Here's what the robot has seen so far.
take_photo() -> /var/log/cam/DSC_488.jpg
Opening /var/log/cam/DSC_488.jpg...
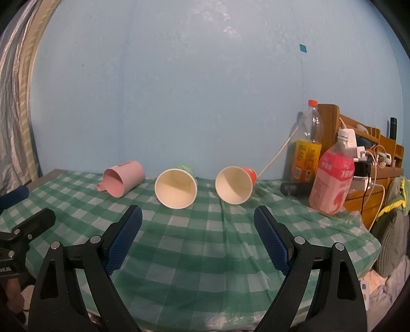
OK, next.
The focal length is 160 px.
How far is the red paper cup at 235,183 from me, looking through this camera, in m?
approximately 0.386 metres
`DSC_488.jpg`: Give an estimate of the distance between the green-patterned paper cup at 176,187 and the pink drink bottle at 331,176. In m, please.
approximately 0.354 metres
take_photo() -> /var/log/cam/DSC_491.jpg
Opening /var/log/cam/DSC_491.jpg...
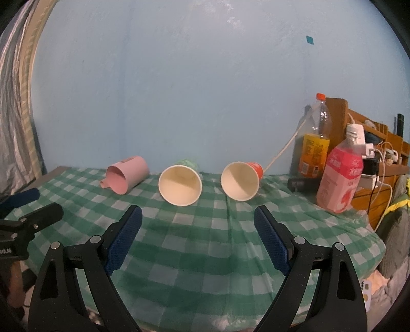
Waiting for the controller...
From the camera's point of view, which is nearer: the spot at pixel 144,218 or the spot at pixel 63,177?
the spot at pixel 144,218
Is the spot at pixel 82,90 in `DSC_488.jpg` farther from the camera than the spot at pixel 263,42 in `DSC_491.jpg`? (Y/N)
Y
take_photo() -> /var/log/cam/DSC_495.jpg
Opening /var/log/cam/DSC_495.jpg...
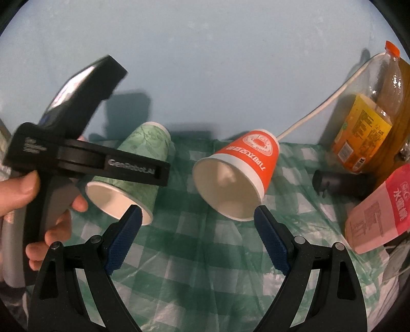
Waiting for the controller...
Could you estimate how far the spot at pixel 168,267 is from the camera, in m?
approximately 0.153 metres
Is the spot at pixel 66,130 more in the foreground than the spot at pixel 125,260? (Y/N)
Y
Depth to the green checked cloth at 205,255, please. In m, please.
approximately 0.161 metres
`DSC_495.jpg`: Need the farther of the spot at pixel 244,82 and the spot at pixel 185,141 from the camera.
the spot at pixel 185,141
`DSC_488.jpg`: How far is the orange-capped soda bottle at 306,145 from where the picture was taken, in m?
approximately 0.371 metres
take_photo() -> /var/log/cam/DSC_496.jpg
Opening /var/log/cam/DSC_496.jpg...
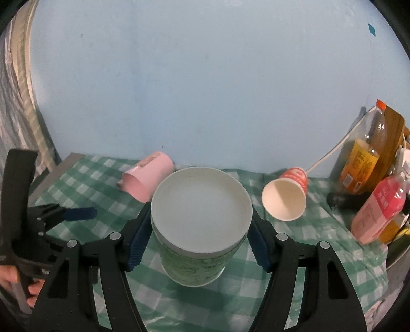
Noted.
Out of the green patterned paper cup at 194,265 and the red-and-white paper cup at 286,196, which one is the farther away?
the red-and-white paper cup
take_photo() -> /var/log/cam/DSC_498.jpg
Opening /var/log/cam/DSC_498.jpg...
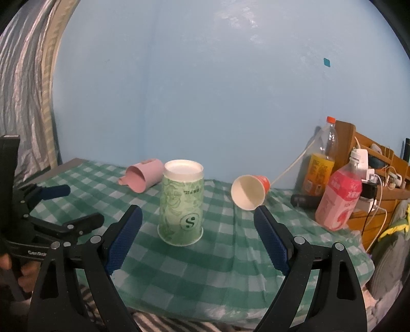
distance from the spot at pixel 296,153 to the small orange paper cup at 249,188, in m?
approximately 0.214 metres
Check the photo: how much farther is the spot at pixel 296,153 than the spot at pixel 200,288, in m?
approximately 0.269 metres
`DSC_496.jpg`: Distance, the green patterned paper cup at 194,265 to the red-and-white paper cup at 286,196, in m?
approximately 0.276 metres
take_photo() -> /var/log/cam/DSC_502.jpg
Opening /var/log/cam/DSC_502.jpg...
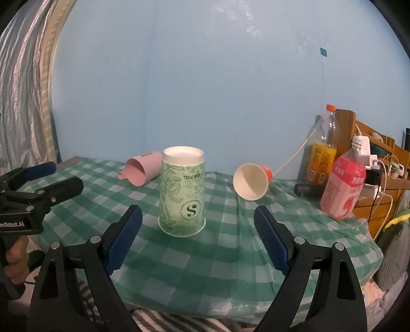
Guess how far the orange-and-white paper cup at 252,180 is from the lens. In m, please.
approximately 0.391 metres
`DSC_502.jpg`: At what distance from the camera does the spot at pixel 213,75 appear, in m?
approximately 0.396 metres
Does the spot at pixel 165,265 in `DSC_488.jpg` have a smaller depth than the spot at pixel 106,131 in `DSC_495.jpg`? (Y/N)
Y
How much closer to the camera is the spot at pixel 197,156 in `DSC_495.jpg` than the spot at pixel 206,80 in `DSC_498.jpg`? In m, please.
0.150 metres
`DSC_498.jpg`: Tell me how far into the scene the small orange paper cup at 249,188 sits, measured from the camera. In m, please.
approximately 0.395 metres
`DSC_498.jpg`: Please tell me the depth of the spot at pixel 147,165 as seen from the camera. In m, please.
approximately 0.396 metres
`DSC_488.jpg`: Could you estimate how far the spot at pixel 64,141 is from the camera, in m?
approximately 0.439 metres
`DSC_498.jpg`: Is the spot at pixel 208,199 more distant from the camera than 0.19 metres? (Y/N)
Y
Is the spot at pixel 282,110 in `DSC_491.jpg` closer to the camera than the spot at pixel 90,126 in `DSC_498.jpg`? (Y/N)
Y
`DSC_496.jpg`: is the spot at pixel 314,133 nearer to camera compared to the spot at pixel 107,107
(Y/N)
Y
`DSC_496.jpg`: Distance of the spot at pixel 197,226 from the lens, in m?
approximately 0.083 metres
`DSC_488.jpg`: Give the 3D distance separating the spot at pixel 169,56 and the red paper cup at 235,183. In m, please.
approximately 0.399 metres
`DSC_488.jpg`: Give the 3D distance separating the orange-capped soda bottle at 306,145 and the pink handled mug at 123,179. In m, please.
approximately 0.485 metres
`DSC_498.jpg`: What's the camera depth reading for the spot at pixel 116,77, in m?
approximately 0.424 metres
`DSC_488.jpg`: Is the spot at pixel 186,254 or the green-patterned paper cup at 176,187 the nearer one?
the spot at pixel 186,254
